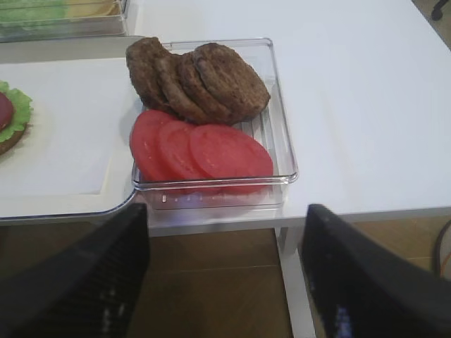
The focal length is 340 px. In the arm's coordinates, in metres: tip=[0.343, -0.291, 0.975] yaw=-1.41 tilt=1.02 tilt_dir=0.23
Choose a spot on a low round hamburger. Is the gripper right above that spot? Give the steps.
Low round hamburger: pixel (8, 120)
Spot straight below the gripper: (246, 324)
Error right in the image ≈ -0.229 m
Error up in the image ≈ 0.182 m
Image right, in the arm's axes = (cos(yaw), sin(yaw)) = (cos(-1.41), sin(-1.41)) = (0.160, -0.987)
Image up, in the arm's axes = (-sin(yaw), cos(yaw)) = (0.987, 0.160)
Move = error right × image right + error up × image up = -0.229 × (0.160, -0.987) + 0.182 × (0.987, 0.160) = (0.143, 0.255) m
New position = tip + move = (0.343, -0.291) + (0.143, 0.255) = (0.486, -0.036) m
Length of the move = √(0.143² + 0.255²) = 0.292 m
Lined up (within 0.02 m)? 0.292 ≥ 0.02, so no
